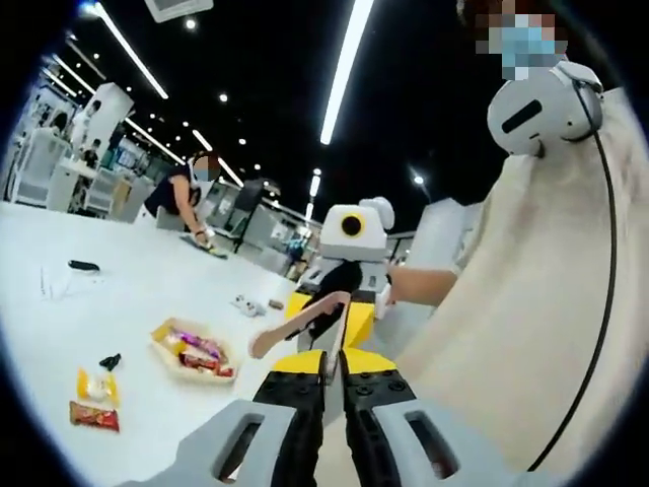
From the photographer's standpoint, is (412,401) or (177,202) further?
(177,202)

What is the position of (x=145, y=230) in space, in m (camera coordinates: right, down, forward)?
(-1.150, -0.110, 0.986)

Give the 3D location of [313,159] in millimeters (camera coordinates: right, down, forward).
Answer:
(-296, -1774, 4062)

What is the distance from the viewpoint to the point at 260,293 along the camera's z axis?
1.132m

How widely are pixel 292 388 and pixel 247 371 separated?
46.5 cm

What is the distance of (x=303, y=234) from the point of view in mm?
5243

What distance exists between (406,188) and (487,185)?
156.3 cm

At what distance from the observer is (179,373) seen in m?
0.274

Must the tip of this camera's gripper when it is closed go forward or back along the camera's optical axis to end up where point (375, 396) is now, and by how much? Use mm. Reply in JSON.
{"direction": "back", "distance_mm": 63}

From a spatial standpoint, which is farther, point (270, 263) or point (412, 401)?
point (270, 263)

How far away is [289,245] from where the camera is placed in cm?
510.1

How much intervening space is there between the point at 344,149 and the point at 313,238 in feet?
7.911

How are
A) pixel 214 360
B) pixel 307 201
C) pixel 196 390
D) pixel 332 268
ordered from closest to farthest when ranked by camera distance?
pixel 332 268, pixel 196 390, pixel 214 360, pixel 307 201

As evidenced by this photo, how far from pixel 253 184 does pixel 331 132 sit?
1.181 m

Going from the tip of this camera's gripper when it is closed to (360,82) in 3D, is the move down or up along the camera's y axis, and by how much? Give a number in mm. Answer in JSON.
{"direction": "up", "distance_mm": 1909}

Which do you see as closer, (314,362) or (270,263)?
(314,362)

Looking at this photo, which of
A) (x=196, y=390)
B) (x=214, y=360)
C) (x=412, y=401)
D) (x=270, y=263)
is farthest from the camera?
(x=270, y=263)

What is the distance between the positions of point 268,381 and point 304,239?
5142mm

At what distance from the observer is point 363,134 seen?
2781mm

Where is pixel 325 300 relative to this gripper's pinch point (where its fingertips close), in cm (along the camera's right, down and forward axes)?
(0.0, -0.7, 5.0)

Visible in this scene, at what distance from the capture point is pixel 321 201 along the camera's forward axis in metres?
5.533

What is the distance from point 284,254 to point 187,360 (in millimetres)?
4782

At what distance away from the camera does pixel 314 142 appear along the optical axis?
3.515 metres

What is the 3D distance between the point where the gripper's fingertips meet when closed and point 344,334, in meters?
0.027

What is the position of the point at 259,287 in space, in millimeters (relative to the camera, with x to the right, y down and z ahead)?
(-420, 237, 1242)

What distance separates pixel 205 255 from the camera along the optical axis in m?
1.296

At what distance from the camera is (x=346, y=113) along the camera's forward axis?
2.479 metres
